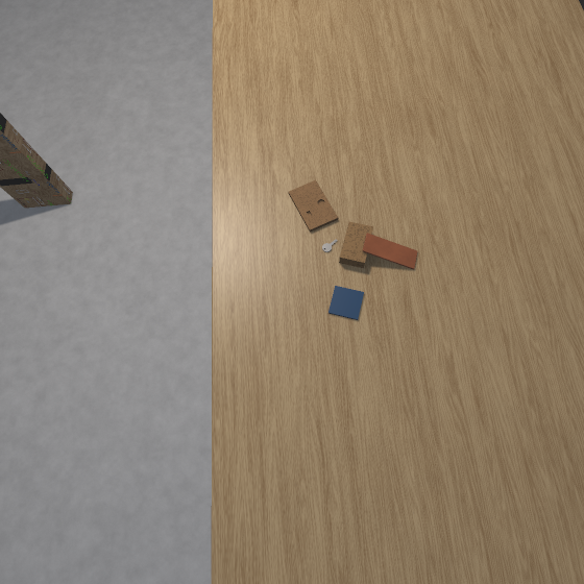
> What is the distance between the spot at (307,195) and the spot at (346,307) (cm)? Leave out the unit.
26.8
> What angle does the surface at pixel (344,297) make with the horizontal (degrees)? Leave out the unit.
0
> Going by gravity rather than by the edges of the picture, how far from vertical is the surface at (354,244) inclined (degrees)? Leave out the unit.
90
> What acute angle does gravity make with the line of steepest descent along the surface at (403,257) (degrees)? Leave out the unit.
75
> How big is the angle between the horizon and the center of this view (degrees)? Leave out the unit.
68
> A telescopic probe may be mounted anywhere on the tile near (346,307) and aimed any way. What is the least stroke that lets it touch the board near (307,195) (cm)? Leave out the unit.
13.4
